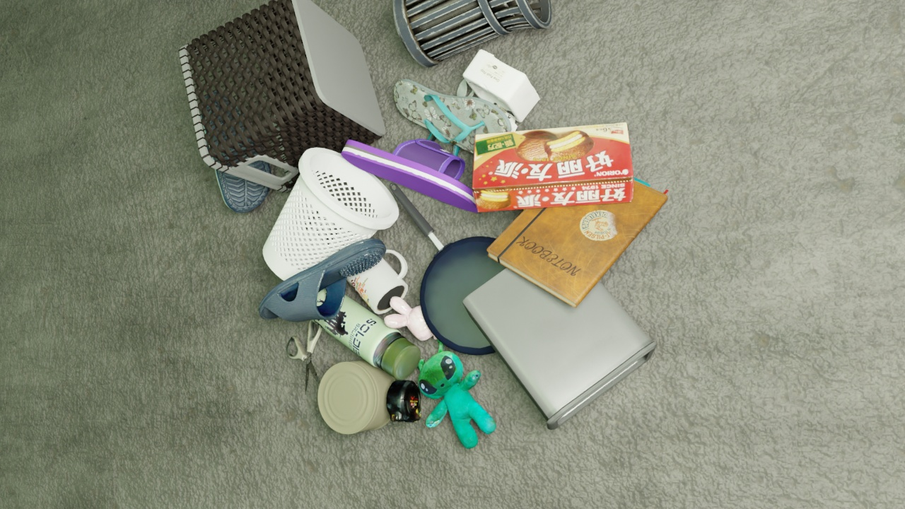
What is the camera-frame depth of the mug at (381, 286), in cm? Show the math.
Edges: (361, 298), (407, 264)
True size parallel to the image plane ≈ 10.2 cm
Apparent size = √((407 − 361)² + (298 − 264)²) = 57 px
Focal length ≈ 650 px
Distance = focal length × true size / apparent size = 650 × 10.2 / 57 = 116.3 cm
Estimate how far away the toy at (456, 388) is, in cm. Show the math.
Edges: (439, 342), (470, 448)
True size parallel to the image plane ≈ 18.4 cm
Apparent size = √((470 − 439)² + (448 − 342)²) = 110 px
Distance = focal length × true size / apparent size = 650 × 18.4 / 110 = 108.7 cm
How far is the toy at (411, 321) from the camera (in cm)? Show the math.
Edges: (385, 316), (432, 337)
True size parallel to the image plane ≈ 9.0 cm
Apparent size = √((432 − 385)² + (337 − 316)²) = 51 px
Distance = focal length × true size / apparent size = 650 × 9.0 / 51 = 114.7 cm
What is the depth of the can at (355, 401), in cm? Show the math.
Edges: (320, 380), (393, 380)
True size parallel to the image plane ≈ 13.1 cm
Apparent size = 393 − 320 = 73 px
Distance = focal length × true size / apparent size = 650 × 13.1 / 73 = 116.6 cm
